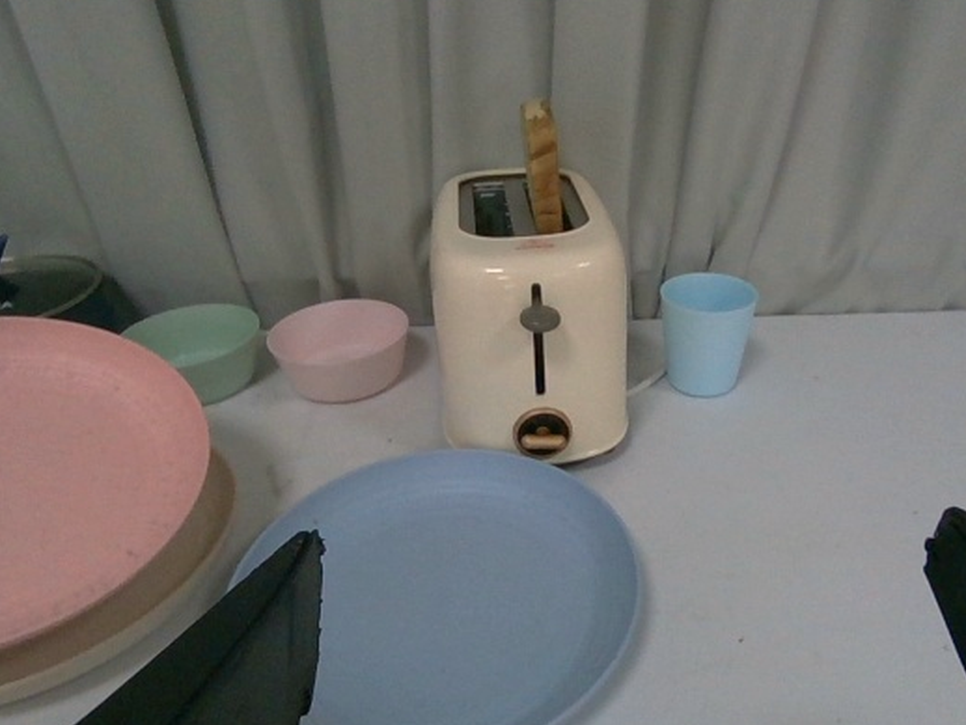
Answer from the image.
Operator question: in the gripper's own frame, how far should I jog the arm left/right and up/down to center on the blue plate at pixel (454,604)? 56 mm to the left; 260 mm down.
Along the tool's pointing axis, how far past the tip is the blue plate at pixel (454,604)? 224 mm.
